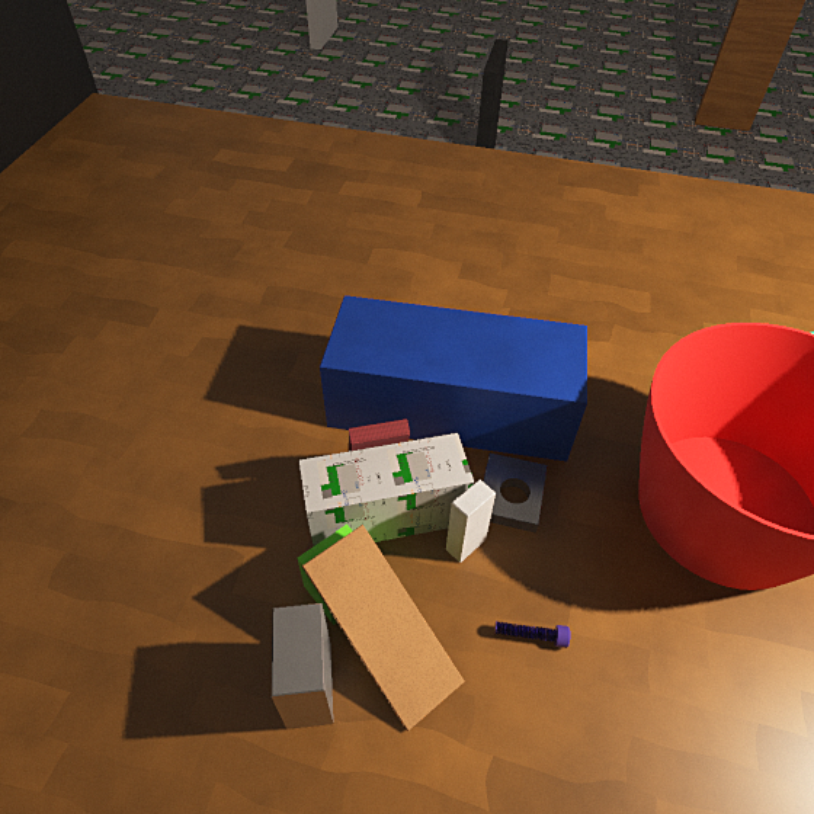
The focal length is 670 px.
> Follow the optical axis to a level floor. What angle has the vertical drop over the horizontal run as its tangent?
About 51°.
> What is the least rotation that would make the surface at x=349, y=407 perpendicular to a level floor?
About 0°.
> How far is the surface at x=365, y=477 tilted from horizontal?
About 0°.
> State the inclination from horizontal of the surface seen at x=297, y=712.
About 90°.
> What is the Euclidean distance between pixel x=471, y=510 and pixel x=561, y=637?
About 11.4 centimetres.
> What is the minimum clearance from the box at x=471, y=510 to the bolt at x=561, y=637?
About 5.6 centimetres.
